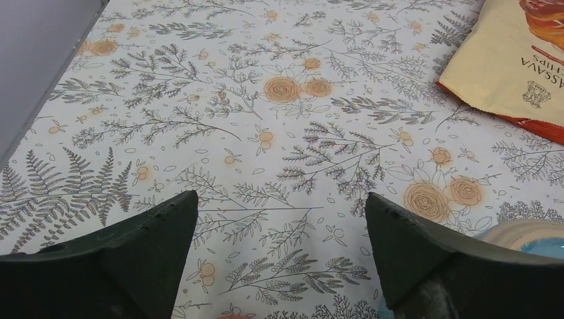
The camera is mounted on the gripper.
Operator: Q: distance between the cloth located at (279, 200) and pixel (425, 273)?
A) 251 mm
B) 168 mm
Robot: B
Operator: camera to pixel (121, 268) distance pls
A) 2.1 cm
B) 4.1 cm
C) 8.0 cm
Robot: C
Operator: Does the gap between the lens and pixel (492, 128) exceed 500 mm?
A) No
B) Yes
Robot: A
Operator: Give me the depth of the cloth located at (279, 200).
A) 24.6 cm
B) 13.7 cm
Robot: A
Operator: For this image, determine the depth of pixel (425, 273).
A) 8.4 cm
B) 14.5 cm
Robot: A
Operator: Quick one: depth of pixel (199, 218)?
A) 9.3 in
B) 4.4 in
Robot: A
